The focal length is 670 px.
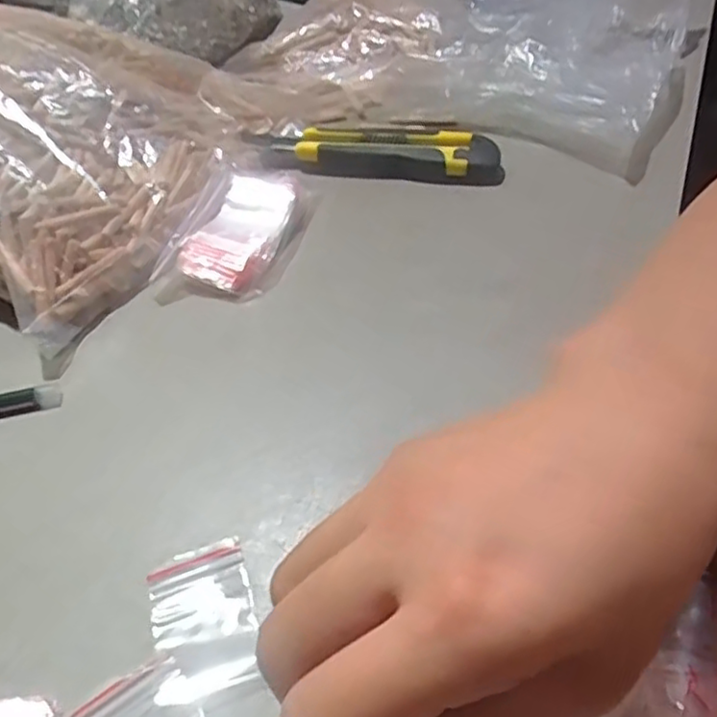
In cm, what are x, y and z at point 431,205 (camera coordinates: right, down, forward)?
(4.8, -10.2, 44.2)

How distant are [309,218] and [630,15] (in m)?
0.380

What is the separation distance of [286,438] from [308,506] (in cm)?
4.1

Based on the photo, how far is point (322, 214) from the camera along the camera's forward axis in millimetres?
442

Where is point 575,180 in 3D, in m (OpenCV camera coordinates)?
(0.144, -0.119, 0.444)

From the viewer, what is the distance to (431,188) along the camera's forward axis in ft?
1.483

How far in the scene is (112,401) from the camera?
34.8 centimetres

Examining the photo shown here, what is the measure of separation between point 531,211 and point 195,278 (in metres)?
0.212

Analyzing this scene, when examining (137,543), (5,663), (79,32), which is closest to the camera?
(5,663)

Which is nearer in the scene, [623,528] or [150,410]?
[623,528]

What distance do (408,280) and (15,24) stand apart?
33.7 cm

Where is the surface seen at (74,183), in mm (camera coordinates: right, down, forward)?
(-171, -105, 401)

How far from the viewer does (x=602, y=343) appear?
199 mm

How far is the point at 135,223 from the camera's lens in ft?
1.339

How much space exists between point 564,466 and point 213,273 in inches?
10.85

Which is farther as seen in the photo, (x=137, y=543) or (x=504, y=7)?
(x=504, y=7)

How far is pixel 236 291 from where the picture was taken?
15.27 inches

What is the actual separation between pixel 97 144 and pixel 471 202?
24.7 cm

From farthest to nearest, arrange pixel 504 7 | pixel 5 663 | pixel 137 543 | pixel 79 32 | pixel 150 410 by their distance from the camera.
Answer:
pixel 504 7, pixel 79 32, pixel 150 410, pixel 137 543, pixel 5 663

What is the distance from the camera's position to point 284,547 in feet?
0.910

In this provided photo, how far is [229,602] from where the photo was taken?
10.27 inches

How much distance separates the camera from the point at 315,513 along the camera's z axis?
0.945ft

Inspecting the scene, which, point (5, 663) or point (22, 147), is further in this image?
point (22, 147)
